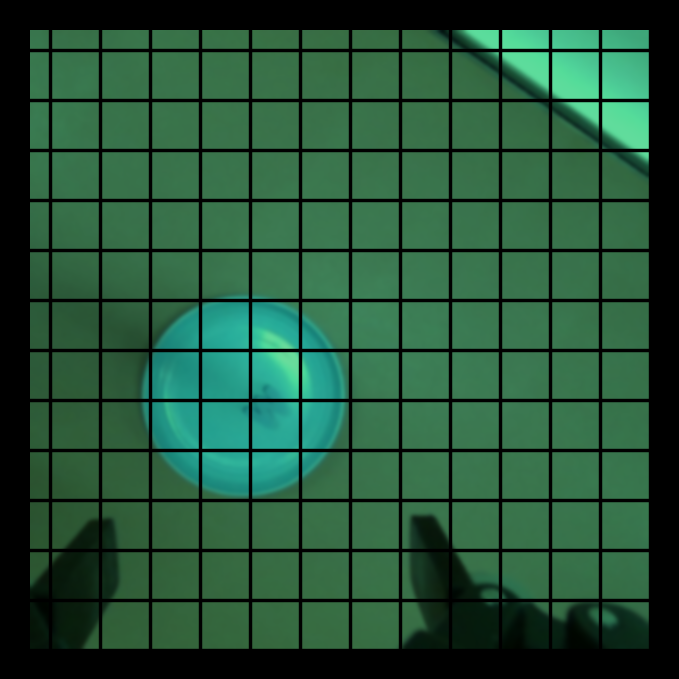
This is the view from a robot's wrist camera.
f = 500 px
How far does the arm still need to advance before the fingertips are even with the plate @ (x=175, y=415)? approx. 335mm
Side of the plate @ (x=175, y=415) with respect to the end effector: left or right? left
